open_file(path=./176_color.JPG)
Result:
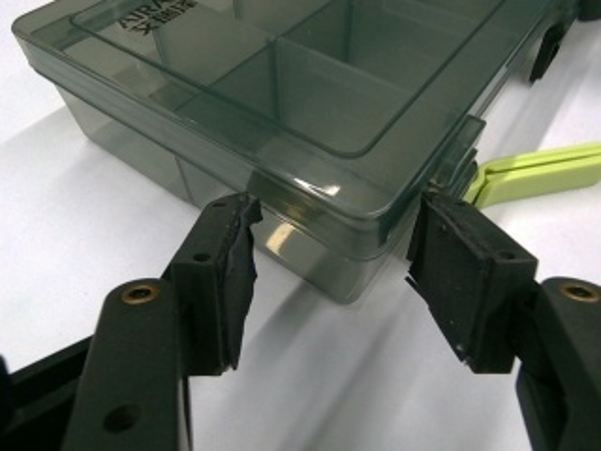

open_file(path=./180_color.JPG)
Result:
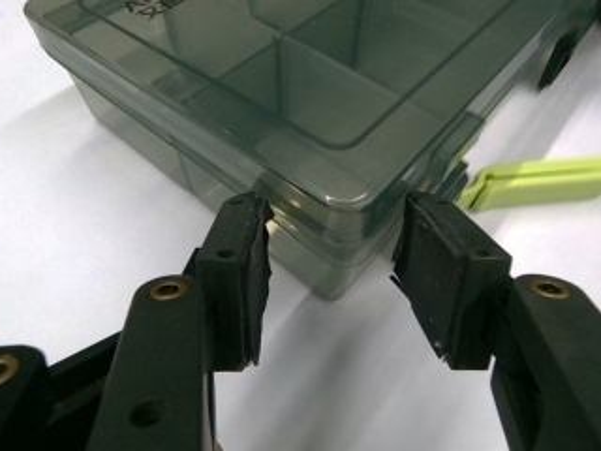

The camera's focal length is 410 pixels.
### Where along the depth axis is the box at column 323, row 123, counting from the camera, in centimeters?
9.9

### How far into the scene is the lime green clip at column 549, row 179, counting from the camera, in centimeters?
14.1

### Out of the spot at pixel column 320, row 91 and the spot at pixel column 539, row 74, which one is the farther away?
spot at pixel column 539, row 74

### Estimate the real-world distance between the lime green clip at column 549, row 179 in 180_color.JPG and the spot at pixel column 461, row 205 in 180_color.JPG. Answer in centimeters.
3.2

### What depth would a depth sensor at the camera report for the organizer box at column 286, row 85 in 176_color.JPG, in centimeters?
10.9

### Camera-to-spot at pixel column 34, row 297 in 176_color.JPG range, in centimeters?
12.6

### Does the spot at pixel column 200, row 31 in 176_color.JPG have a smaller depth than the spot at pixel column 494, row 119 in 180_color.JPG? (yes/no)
Yes

